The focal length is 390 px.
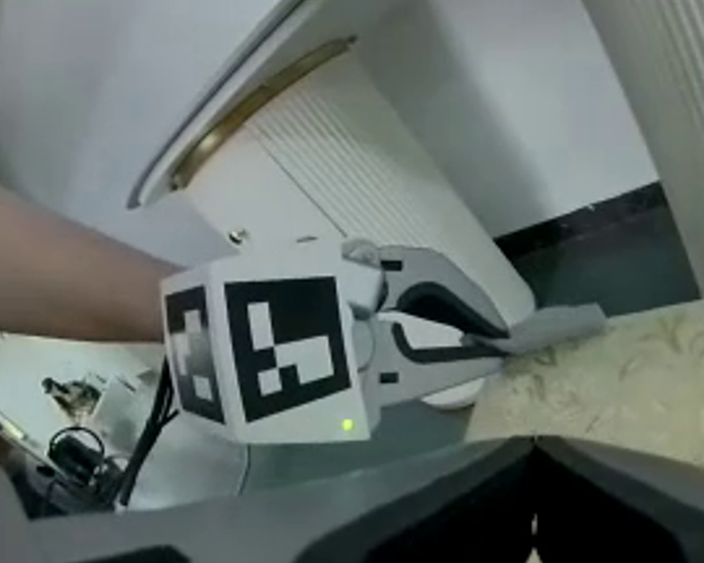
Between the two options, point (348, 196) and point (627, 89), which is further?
point (348, 196)

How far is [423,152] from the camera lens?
0.76 m

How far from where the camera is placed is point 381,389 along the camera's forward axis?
0.23 meters

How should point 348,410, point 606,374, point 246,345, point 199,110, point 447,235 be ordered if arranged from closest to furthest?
point 246,345 → point 348,410 → point 606,374 → point 199,110 → point 447,235

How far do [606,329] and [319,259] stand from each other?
189 millimetres

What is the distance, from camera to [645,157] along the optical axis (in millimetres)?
699

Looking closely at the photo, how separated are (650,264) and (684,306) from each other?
670mm

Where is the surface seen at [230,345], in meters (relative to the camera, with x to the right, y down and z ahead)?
(-0.044, 0.023, 0.155)

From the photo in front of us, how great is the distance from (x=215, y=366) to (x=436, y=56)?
0.85 metres

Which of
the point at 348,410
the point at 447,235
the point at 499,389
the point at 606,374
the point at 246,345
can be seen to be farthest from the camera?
the point at 447,235

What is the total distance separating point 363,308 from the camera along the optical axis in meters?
0.20

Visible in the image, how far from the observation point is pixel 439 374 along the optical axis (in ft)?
0.79

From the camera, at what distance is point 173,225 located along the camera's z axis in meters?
1.77

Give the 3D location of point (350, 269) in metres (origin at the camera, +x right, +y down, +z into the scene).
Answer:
(-0.001, -0.005, 0.195)

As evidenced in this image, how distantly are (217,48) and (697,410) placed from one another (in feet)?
1.72

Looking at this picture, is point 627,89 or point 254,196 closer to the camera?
point 627,89

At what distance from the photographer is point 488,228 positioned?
1059 mm

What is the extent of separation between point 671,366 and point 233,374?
21.6 centimetres

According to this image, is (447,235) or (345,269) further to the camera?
(447,235)

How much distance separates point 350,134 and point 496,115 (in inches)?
16.05

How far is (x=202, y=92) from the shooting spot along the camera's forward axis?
1.524 ft

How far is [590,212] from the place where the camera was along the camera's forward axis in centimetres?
87.8

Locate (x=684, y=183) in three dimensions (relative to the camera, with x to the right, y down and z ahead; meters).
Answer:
(0.368, -0.111, 0.329)
